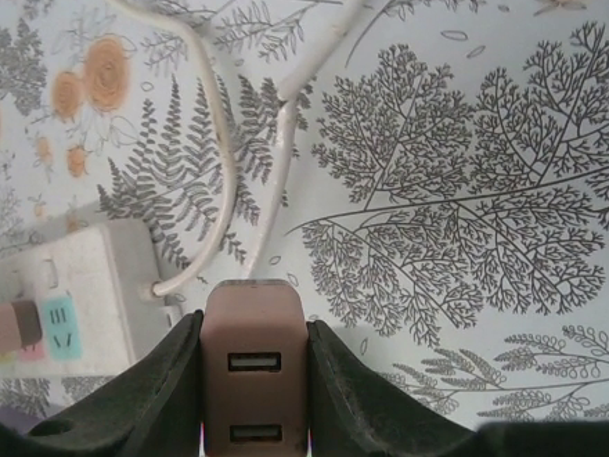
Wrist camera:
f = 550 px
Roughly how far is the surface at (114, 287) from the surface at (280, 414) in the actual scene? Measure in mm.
162 mm or so.
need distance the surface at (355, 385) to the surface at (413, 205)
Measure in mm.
Best guess: 117 mm.
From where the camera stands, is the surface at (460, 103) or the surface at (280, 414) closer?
The closer one is the surface at (280, 414).
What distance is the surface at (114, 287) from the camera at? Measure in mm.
The camera is 262 mm from the surface at (114, 287).
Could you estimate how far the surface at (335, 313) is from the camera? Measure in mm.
225 mm from the camera.
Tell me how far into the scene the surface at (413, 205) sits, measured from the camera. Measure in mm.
It's 202 mm away.
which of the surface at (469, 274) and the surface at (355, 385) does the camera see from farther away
The surface at (469, 274), by depth.
